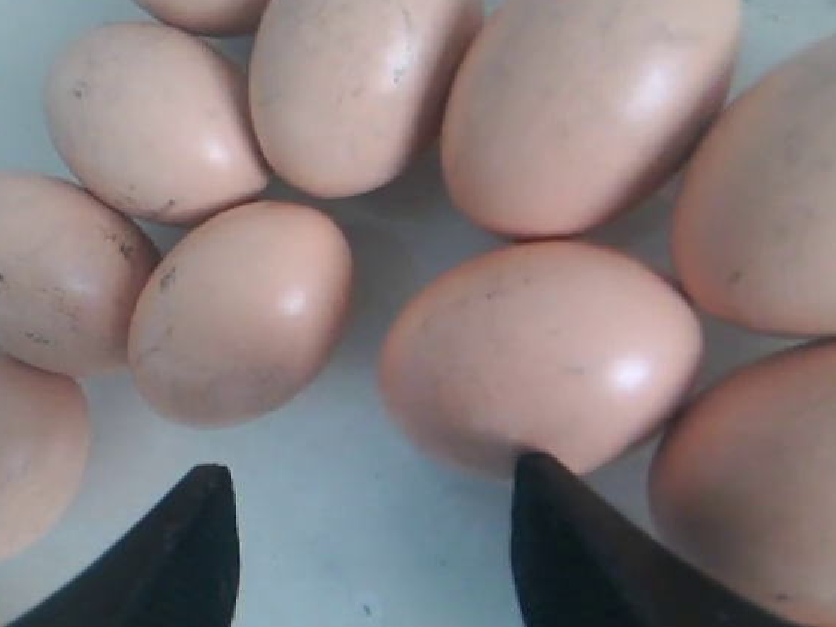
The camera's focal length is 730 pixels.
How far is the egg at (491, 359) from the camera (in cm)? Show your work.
True span ≈ 5.5 cm
Endpoints: (379, 364), (701, 352)
Span in the image = √((701 - 379)² + (364 - 352)²) = 322 px
Distance from the camera = focal length × true span / span in the image = 730 × 5.5 / 322 = 12.5 cm
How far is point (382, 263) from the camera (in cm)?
18.3
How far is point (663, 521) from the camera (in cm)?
12.1
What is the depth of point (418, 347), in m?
0.129
